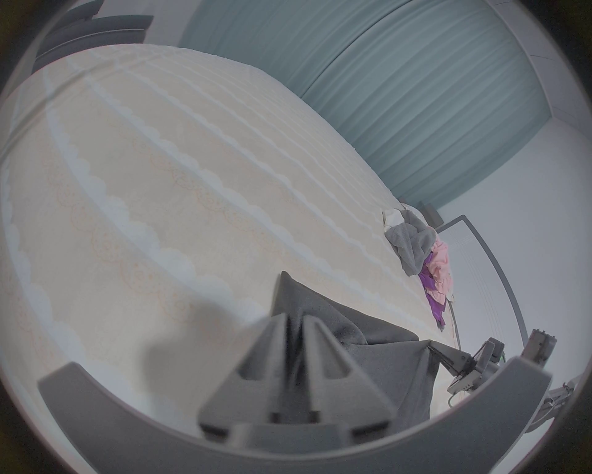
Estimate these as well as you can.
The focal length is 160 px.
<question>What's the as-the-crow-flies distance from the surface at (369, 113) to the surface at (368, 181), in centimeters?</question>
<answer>92.8 centimeters</answer>
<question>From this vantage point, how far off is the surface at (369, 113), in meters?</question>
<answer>1.026 meters</answer>
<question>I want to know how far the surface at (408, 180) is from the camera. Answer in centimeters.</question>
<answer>129.1 centimeters</answer>
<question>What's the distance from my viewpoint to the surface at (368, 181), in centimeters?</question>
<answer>61.1 centimeters</answer>
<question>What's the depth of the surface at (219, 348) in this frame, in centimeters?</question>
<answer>7.7 centimeters</answer>
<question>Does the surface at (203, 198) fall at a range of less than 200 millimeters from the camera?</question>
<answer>Yes</answer>
